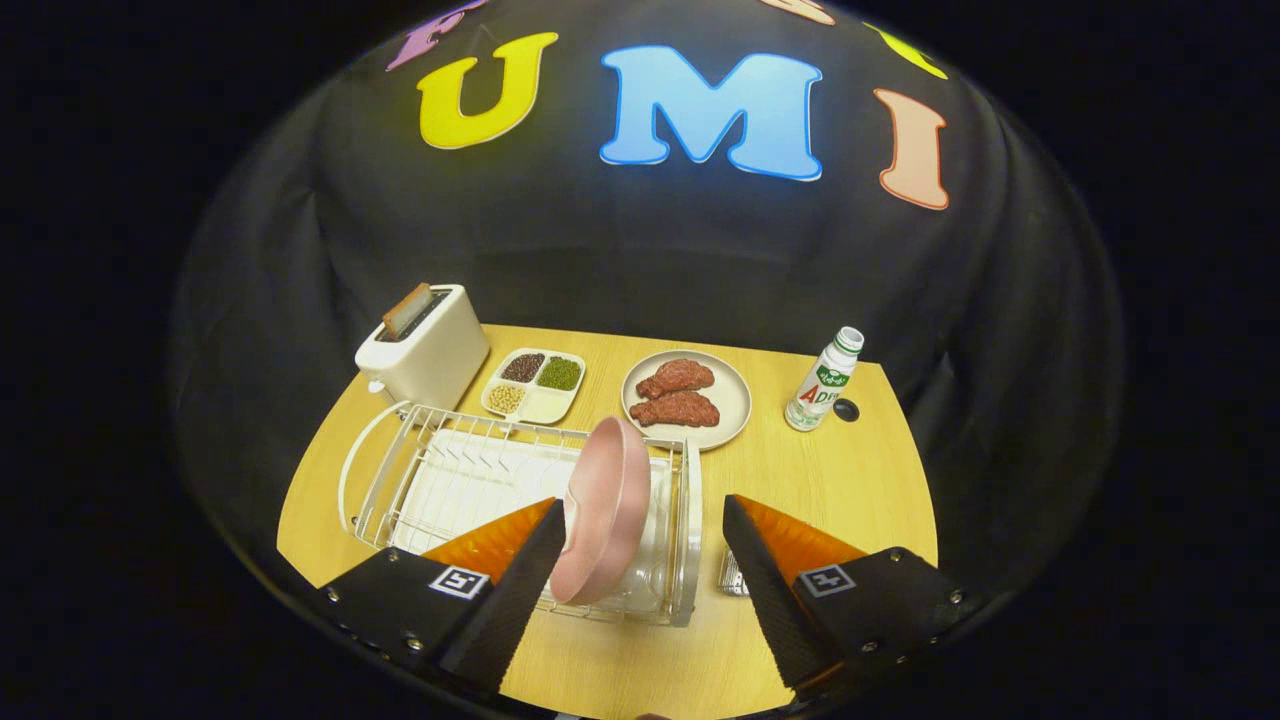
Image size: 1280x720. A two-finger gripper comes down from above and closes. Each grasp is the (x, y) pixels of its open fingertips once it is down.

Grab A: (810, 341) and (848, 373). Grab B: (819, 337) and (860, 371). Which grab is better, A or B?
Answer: B

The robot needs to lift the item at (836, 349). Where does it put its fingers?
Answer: [[824, 337], [859, 368]]

